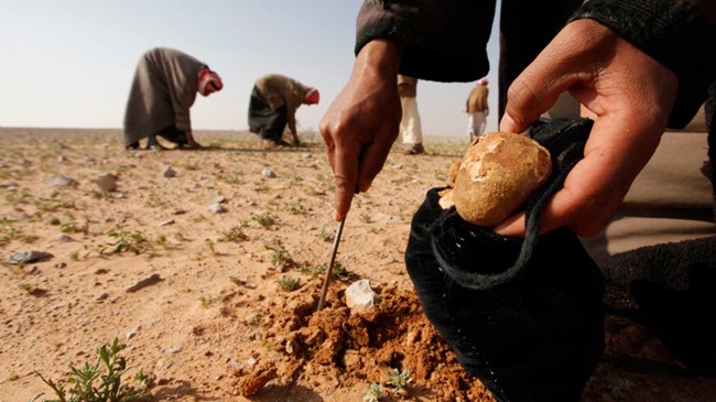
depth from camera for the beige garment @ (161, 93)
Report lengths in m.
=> 4.560 m, roughly.
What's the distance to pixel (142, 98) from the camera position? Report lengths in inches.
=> Estimated at 177.5 in.
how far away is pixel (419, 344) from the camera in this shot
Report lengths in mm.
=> 1032 mm, roughly.
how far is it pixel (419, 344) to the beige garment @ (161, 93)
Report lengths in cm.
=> Roughly 425.7 cm in a straight line.
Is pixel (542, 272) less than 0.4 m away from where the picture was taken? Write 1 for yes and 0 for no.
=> 0
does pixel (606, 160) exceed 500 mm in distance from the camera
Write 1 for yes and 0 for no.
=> 1
